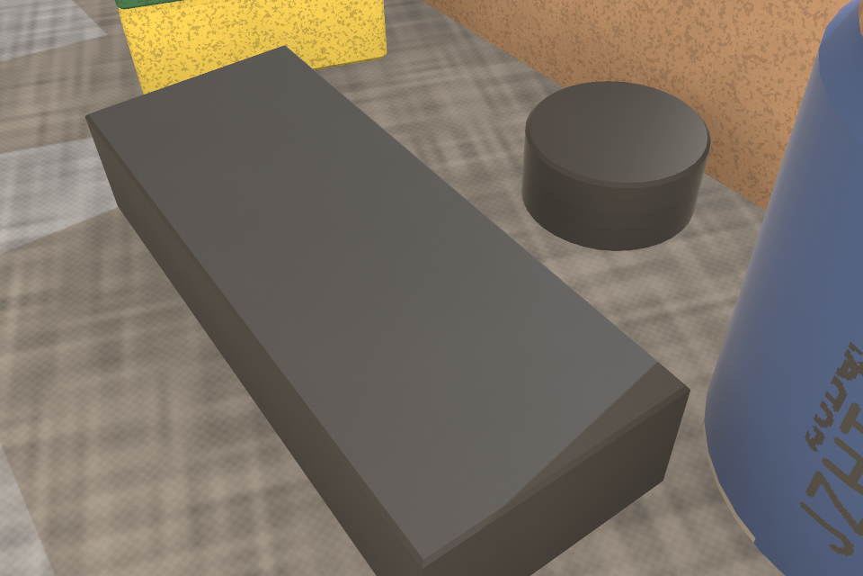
What is the distance between the camera and the cylinder seen at (613, 165), in cm?
22.4cm
depth from camera for the block seen at (387, 324)
[cm]
17.3cm
Is point (669, 391) nearer to the camera than point (191, 479), or the other way round?
point (669, 391)
How far into the scene is point (54, 346), counting from the camera, in cm?
21.6cm
